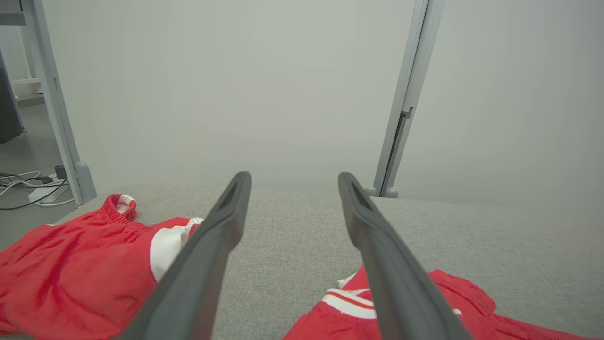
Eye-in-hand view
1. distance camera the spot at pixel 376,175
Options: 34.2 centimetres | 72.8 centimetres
72.8 centimetres
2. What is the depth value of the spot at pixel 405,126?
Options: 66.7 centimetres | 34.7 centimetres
66.7 centimetres
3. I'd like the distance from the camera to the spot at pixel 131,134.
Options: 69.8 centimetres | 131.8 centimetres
69.8 centimetres
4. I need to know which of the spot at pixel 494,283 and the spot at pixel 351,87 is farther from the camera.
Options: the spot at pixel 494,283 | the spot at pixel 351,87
the spot at pixel 351,87
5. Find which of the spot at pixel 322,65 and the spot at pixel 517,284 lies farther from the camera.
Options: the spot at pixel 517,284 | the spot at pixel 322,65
the spot at pixel 322,65
